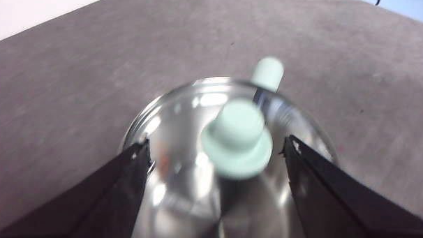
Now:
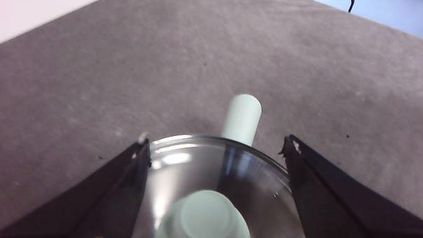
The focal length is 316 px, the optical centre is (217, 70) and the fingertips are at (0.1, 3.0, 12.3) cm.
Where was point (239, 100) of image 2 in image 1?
[264, 62]
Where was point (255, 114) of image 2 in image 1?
[279, 74]
